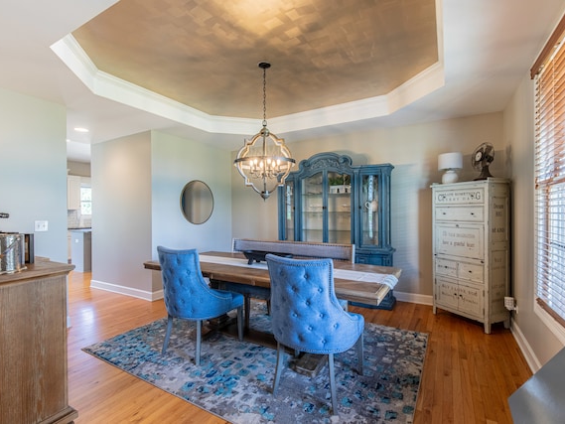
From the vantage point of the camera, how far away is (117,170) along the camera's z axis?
14.2 feet

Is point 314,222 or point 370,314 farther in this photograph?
point 314,222

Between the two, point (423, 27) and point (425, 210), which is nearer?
point (423, 27)

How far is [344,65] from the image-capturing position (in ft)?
9.22

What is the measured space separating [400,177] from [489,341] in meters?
2.12

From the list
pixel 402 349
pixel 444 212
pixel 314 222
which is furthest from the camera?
pixel 314 222

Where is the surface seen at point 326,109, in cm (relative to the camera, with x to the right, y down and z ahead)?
(59, -140, 397)

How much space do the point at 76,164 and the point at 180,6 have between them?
271 inches

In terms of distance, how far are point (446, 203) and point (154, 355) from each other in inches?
133

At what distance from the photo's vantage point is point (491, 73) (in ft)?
8.23

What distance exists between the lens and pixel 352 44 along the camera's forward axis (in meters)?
2.46

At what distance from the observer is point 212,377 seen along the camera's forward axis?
7.06 ft

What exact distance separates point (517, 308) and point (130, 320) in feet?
13.3

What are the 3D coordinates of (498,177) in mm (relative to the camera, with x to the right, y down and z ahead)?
(2516, -405, 3449)

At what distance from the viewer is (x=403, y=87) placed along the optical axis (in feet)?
10.7

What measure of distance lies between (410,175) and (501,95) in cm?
129

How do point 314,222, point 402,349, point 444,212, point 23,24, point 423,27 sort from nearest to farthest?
point 23,24 → point 423,27 → point 402,349 → point 444,212 → point 314,222

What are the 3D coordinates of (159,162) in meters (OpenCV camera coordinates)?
(-1.77, -0.71, 4.09)

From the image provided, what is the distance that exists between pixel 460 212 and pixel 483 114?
1286mm

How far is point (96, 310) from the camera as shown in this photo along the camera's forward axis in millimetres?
3603

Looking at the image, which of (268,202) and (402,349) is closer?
(402,349)

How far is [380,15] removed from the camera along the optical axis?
82.7 inches

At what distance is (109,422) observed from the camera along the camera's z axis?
66.7 inches
